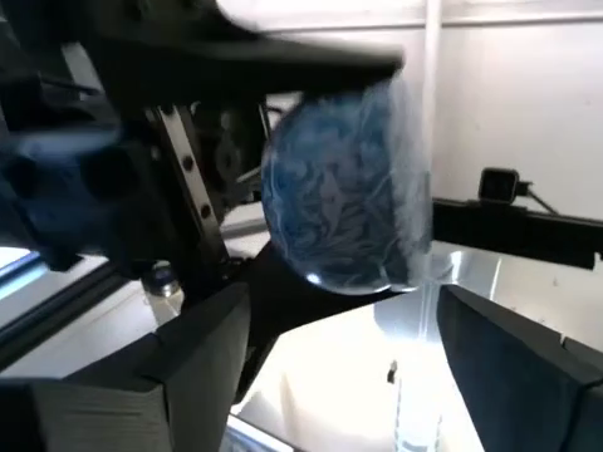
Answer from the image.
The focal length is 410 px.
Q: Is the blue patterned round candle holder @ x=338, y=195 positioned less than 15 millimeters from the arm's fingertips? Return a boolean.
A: False
